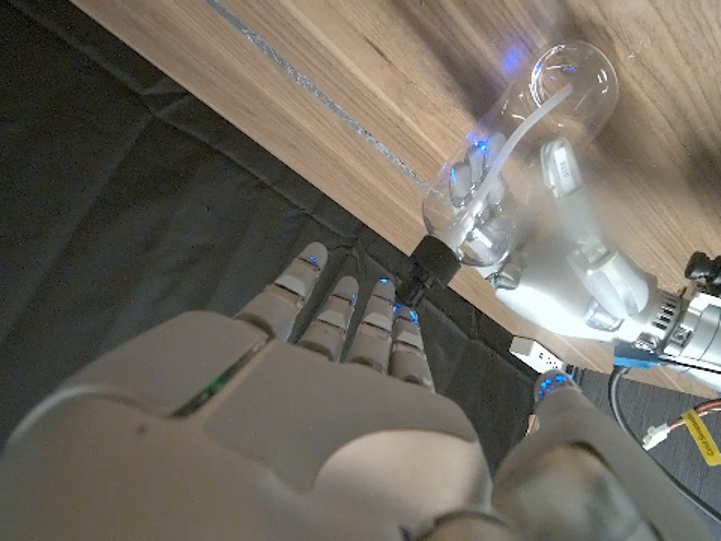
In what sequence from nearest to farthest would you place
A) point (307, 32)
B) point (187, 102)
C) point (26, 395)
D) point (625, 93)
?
point (625, 93), point (307, 32), point (26, 395), point (187, 102)

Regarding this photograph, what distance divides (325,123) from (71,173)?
0.434 metres

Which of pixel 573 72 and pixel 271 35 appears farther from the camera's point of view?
pixel 271 35

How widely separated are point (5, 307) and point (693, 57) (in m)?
0.768

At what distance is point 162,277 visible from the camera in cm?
59.5

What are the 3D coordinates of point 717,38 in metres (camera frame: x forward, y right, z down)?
(0.160, 0.184, -0.111)

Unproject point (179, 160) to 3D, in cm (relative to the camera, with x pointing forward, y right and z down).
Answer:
(61.1, -30.3, -17.3)

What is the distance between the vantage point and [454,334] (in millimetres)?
861

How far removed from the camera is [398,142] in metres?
0.336

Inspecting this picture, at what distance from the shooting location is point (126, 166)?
0.582 metres

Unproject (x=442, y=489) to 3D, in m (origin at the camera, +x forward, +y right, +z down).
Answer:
(0.058, 0.015, 0.037)

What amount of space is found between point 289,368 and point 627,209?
319 millimetres

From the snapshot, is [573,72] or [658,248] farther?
[658,248]

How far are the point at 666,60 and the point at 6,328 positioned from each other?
0.762 m

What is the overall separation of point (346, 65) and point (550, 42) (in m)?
0.159

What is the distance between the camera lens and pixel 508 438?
93.1cm

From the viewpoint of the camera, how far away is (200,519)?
4.7cm

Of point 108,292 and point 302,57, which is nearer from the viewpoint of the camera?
point 302,57

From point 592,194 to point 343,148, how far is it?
0.254 m

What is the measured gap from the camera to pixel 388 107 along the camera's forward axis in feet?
1.004

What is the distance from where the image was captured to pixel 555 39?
198 mm

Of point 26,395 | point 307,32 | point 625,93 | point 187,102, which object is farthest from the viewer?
point 187,102

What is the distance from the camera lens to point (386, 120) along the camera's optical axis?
0.321m
